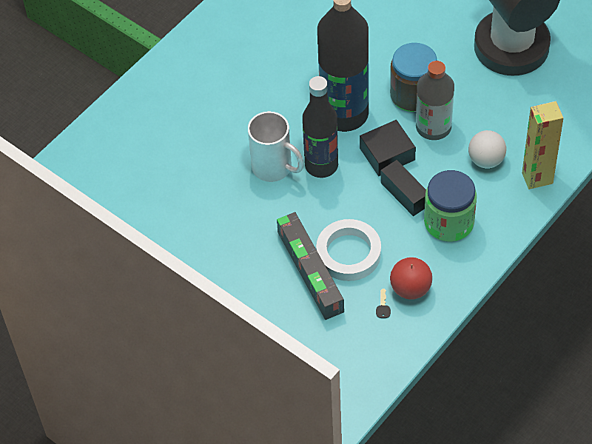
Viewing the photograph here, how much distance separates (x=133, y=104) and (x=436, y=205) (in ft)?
2.06

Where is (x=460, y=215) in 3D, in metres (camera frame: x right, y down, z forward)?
(0.277, -0.011, 2.784)

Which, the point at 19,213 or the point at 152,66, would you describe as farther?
the point at 152,66

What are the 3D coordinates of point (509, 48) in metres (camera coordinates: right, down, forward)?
(0.390, -0.317, 3.026)

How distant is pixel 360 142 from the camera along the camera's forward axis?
2952 millimetres

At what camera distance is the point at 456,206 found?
277.0 cm

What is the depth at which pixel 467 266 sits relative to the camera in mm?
2825

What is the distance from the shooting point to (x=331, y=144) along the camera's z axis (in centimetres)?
286.6

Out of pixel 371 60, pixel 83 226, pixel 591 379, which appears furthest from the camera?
pixel 591 379

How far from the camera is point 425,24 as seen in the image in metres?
3.13

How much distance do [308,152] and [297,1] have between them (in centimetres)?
41.1

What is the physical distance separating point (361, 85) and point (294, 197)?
22.8 centimetres

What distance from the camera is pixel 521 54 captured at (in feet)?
9.95

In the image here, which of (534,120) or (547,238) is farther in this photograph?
(547,238)

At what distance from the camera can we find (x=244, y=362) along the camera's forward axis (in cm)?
251.7

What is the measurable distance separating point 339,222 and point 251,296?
0.661 ft

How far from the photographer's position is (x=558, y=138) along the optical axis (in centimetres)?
279.9
